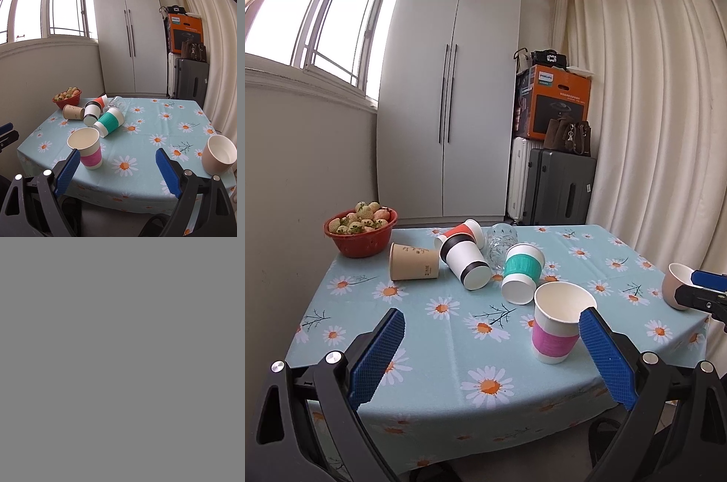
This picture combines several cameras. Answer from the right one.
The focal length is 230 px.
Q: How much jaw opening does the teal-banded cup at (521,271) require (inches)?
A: 2.4 inches.
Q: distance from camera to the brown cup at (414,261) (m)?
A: 0.378 meters.
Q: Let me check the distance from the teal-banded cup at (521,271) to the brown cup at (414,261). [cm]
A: 18.2 centimeters.
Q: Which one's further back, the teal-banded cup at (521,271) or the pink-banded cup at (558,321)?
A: The teal-banded cup.
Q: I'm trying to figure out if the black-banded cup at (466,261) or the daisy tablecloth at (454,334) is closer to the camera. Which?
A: The daisy tablecloth.
